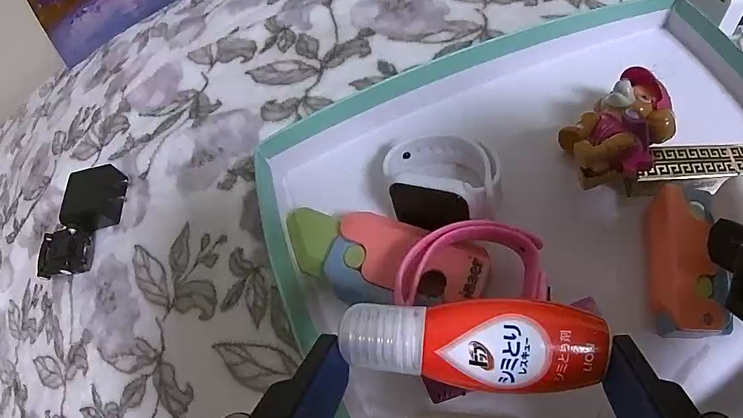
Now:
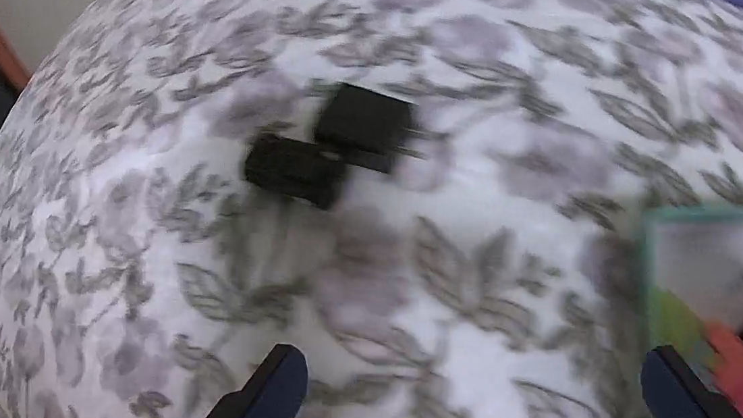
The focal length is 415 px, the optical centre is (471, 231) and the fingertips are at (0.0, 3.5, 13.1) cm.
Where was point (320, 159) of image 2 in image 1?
[68, 237]
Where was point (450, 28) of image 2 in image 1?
[143, 87]
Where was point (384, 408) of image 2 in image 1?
[146, 405]
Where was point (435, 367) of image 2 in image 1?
[162, 357]
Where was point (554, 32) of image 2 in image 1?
[215, 42]
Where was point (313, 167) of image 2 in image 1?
[66, 245]
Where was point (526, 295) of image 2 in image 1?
[206, 269]
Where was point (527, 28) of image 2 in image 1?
[191, 52]
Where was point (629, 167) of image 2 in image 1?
[273, 117]
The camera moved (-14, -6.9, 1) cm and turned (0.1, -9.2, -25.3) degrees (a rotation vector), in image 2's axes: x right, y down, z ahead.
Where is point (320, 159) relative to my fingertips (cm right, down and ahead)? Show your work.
In image 1: (68, 237)
Lens distortion: too large to triangulate
Depth ≈ 21.5 cm
Right of the camera ≈ -8.3 cm
Down from the camera ≈ -4.0 cm
From the fingertips = (right, down, depth) - fingertips = (-8.3, -4.0, 21.5) - (0.0, 3.5, 13.1) = (-8.3, -7.5, 8.4) cm
Between the fingers? no
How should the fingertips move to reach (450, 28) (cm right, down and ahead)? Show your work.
In image 1: (143, 87)
Lens distortion: too large to triangulate
Depth ≈ 27.1 cm
Right of the camera ≈ -1.5 cm
Down from the camera ≈ -14.6 cm
From the fingertips = (right, down, depth) - fingertips = (-1.5, -14.6, 27.1) - (0.0, 3.5, 13.1) = (-1.5, -18.1, 14.0) cm
Between the fingers? no
